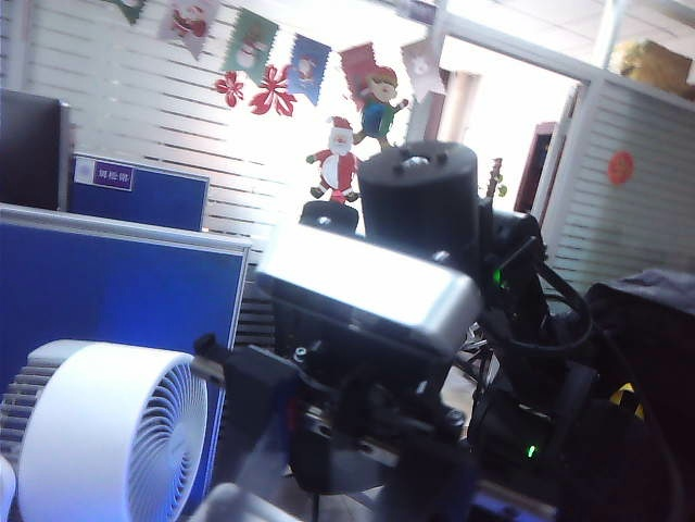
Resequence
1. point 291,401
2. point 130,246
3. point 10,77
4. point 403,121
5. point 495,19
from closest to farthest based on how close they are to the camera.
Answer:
1. point 291,401
2. point 130,246
3. point 10,77
4. point 403,121
5. point 495,19

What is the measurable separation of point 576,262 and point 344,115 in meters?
1.349

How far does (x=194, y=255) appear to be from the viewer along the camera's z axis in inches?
27.98

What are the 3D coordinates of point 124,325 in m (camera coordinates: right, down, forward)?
(-0.327, 0.089, 0.697)

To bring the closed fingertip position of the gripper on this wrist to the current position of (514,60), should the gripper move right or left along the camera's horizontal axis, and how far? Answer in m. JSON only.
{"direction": "right", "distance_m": 0.711}

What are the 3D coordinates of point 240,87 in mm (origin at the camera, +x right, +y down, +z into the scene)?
(-436, -654, 1854)

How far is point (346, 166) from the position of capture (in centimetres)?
203.4

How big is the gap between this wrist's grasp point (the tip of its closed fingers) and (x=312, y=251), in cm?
11.1

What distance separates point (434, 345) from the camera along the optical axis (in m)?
0.178

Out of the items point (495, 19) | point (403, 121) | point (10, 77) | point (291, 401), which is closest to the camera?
point (291, 401)

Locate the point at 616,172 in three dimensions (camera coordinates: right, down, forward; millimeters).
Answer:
(1247, -432, 2384)

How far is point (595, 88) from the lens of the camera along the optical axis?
2249 mm

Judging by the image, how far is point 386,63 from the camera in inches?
78.85

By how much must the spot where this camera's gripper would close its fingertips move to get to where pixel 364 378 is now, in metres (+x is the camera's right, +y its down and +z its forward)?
(0.012, 0.012, 0.114)

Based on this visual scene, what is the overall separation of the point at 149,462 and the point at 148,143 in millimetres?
1562

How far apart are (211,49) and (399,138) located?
0.799 metres

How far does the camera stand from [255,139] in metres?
1.911

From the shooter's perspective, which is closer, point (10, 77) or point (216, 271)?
point (216, 271)

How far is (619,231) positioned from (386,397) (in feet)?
8.571

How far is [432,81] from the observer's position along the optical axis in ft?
6.810

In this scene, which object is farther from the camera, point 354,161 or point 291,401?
point 354,161

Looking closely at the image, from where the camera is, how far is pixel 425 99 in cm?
208.6

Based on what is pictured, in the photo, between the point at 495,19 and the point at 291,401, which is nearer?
the point at 291,401

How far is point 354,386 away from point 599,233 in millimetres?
2538

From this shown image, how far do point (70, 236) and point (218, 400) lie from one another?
314mm

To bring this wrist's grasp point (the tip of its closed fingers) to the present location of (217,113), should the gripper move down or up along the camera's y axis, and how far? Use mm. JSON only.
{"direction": "up", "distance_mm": 594}

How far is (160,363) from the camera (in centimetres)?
50.7
